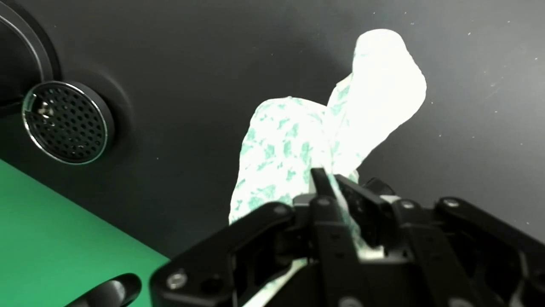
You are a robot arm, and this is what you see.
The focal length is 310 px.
> Find a round metal grate. Give the pixel, then the depth in centimetres.
(68, 124), 33.3cm
> Is it the case that the point at (342, 44) is closer to the camera than the point at (489, 232)? Reply YES or NO.
NO
